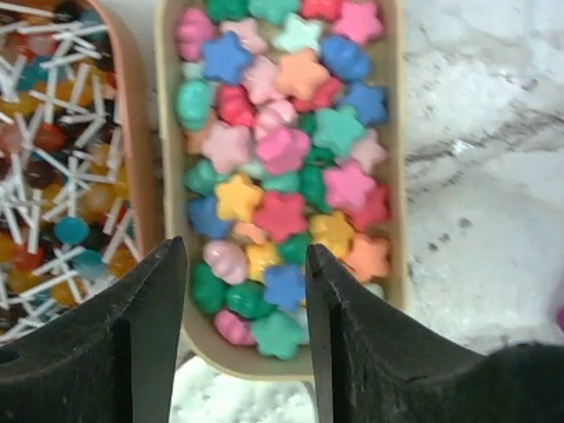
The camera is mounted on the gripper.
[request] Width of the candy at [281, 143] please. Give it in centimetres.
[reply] approx. 2.3 centimeters
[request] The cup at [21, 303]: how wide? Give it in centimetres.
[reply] not in the image
